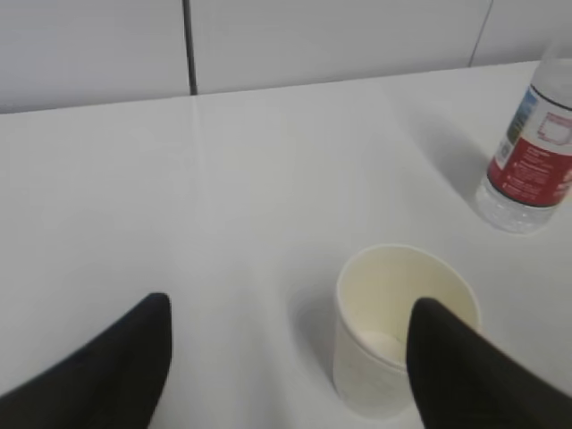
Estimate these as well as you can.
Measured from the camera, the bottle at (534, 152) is 32 centimetres away.
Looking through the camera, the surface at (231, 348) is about 27 centimetres away.
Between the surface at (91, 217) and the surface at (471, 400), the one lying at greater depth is the surface at (91, 217).
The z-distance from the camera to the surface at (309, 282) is 31 centimetres.
